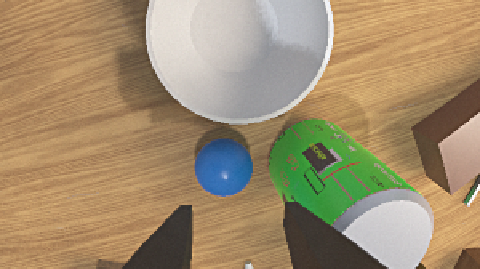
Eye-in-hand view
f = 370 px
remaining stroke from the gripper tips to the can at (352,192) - 0.014 m.
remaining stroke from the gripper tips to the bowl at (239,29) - 0.119 m.
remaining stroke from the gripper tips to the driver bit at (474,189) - 0.128 m.
